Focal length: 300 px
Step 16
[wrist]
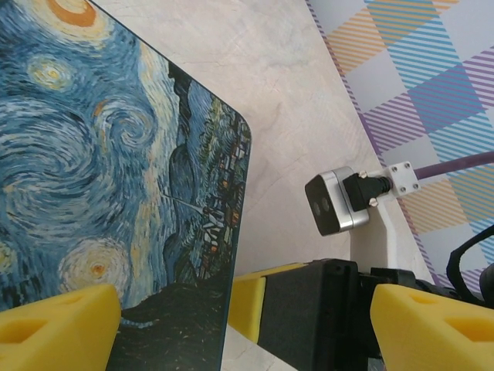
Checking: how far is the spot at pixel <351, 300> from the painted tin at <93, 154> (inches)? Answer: Roughly 5.9 inches
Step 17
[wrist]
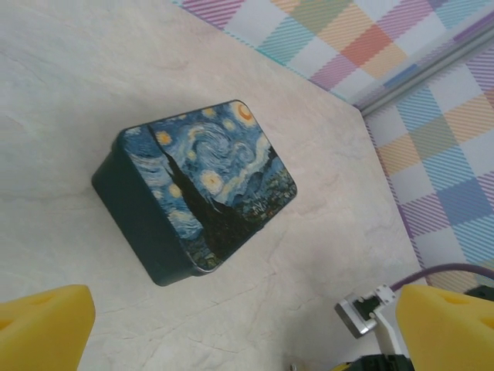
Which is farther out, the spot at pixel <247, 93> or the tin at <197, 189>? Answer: The spot at pixel <247, 93>
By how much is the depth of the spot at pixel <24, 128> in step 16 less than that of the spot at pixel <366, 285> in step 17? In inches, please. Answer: 16.0 inches
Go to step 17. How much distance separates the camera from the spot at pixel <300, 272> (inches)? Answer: Roughly 16.1 inches
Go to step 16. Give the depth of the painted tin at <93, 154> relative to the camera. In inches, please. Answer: Roughly 4.4 inches
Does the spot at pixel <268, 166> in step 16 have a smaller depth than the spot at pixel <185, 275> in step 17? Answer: No
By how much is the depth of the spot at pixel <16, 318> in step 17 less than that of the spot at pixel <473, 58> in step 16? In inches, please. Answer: 16.5 inches
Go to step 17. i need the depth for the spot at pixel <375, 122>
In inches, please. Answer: Roughly 34.8 inches
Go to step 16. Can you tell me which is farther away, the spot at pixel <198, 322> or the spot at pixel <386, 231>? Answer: The spot at pixel <386, 231>
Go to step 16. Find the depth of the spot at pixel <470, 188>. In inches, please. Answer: Roughly 20.9 inches
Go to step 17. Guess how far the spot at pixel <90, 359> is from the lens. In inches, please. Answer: Roughly 8.7 inches
